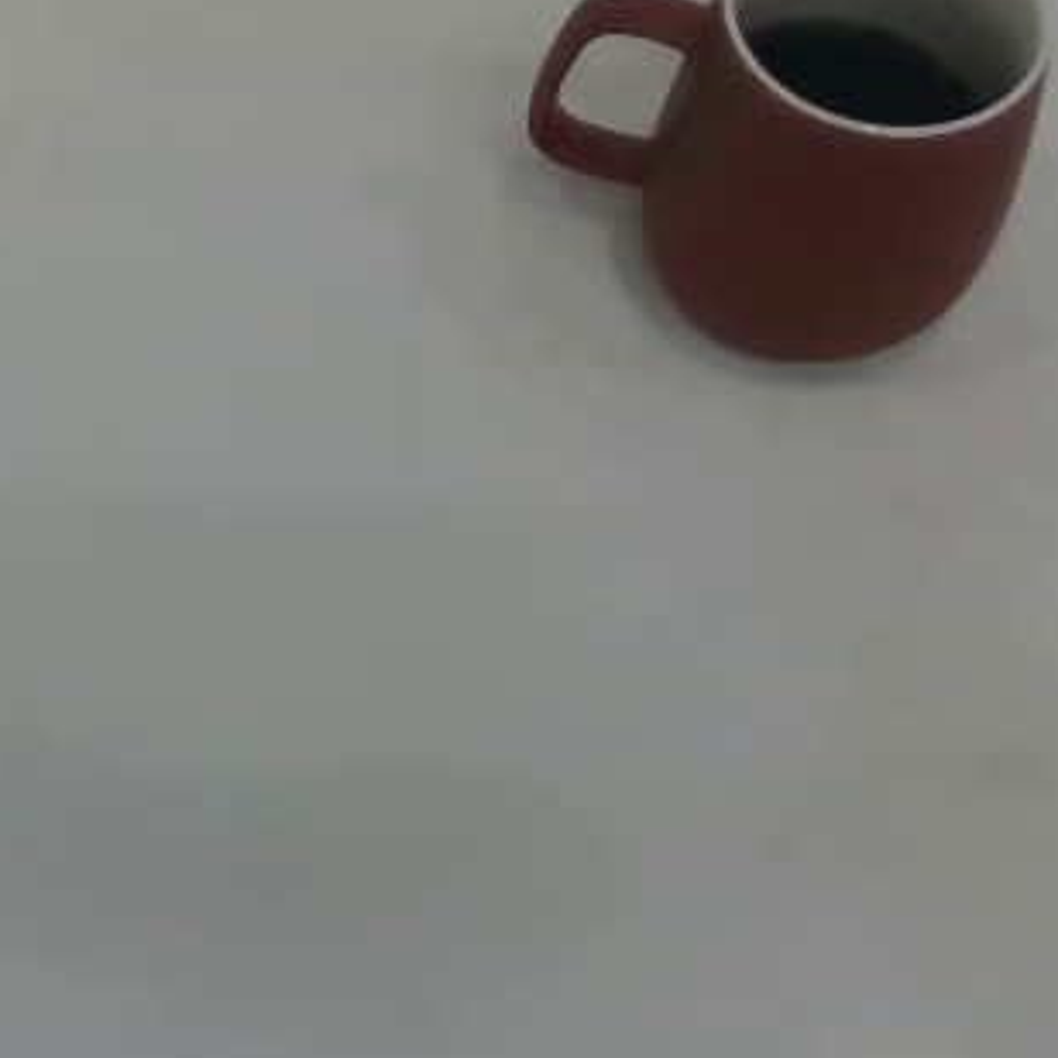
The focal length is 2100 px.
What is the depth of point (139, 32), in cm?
62.7
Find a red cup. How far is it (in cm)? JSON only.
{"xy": [815, 235], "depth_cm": 52.7}
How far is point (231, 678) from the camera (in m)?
0.532
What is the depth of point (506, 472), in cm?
55.9
